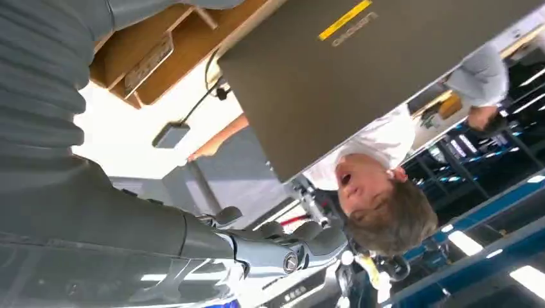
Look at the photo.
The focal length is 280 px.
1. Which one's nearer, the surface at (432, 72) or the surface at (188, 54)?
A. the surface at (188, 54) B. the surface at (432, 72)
A
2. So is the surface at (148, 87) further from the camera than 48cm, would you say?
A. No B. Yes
A
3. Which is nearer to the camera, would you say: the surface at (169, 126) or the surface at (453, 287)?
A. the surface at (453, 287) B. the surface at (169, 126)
B
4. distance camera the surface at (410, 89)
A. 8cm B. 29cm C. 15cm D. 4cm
B
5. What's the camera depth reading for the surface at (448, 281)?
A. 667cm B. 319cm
B
